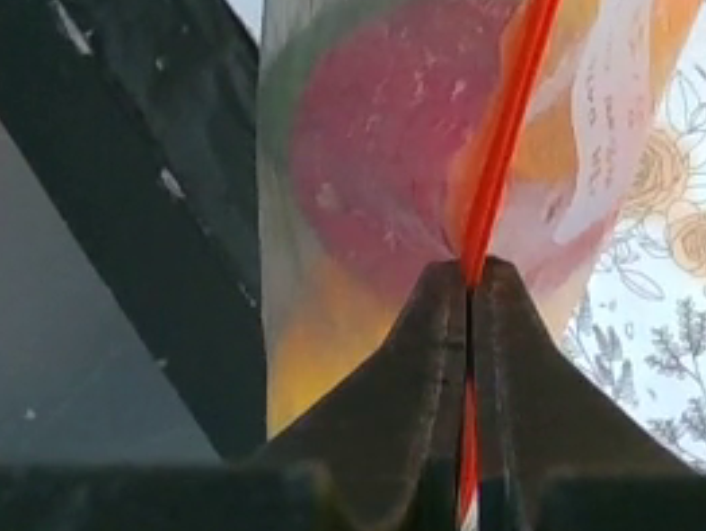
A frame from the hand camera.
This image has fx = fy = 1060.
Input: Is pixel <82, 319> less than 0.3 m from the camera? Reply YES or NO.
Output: NO
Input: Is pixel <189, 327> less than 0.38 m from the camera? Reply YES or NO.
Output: NO
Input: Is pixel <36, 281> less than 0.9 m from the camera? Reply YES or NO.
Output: YES
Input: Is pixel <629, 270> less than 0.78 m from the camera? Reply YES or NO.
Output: YES
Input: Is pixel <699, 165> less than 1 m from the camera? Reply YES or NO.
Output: YES
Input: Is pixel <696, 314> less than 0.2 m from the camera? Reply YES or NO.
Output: NO
